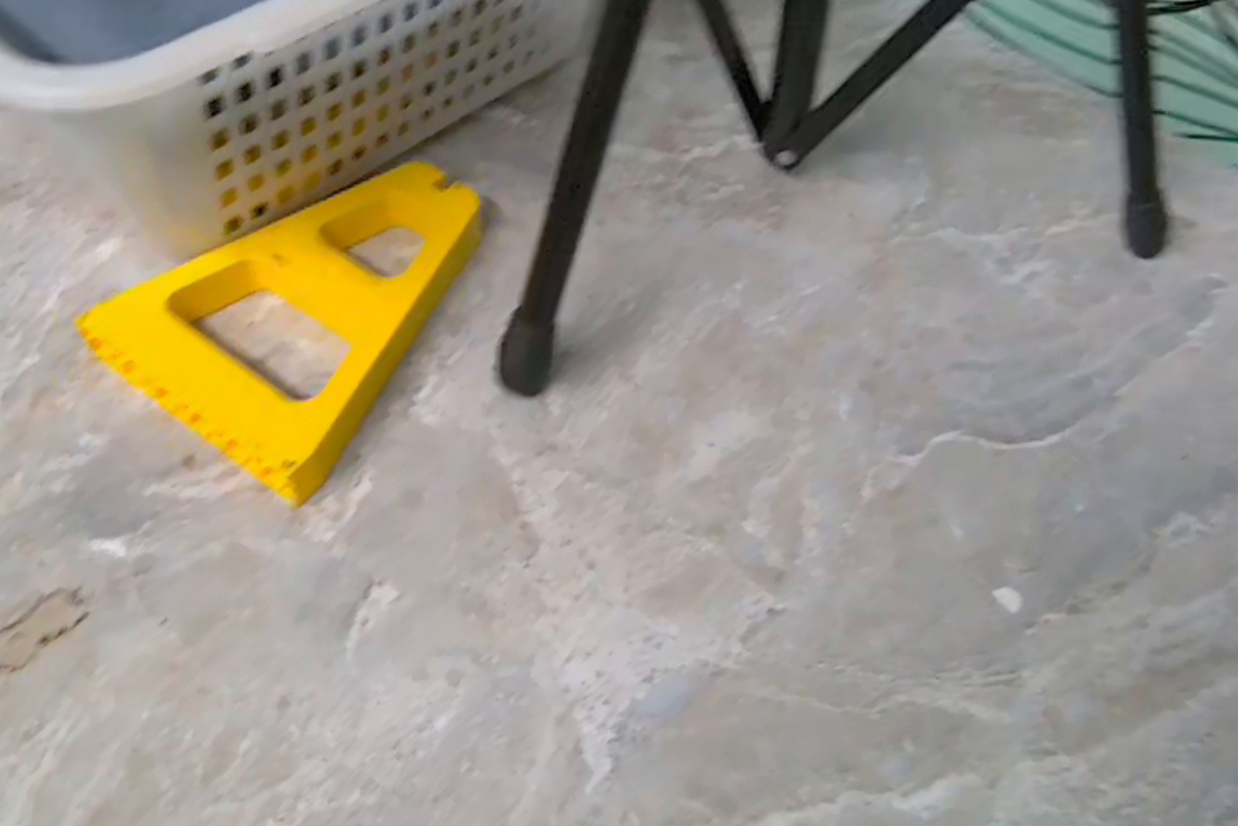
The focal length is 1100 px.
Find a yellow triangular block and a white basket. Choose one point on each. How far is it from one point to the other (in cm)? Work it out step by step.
Yellow triangular block: at (292, 263), depth ≈ 37.9 cm
White basket: at (292, 93), depth ≈ 36.2 cm
Difference in the image plane ≈ 5.0 cm
Depth difference = 37.9 - 36.2 = 1.7 cm
Total distance = sqrt(difference in the image plane^2 + depth difference^2) = sqrt(5.0^2 + 1.7^2) = 5.3 cm
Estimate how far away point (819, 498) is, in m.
0.356
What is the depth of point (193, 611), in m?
0.310
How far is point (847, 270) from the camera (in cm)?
41.1
